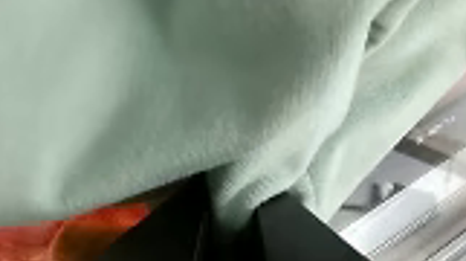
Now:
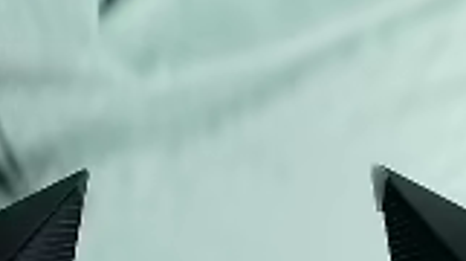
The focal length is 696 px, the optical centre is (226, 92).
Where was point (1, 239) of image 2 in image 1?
on the gripper
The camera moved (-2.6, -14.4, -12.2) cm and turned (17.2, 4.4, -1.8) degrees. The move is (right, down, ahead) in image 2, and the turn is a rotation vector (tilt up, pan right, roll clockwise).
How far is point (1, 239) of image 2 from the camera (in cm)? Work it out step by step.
In image 1: it moves with the camera, so can't triangulate
Estimated depth ≈ 9.1 cm
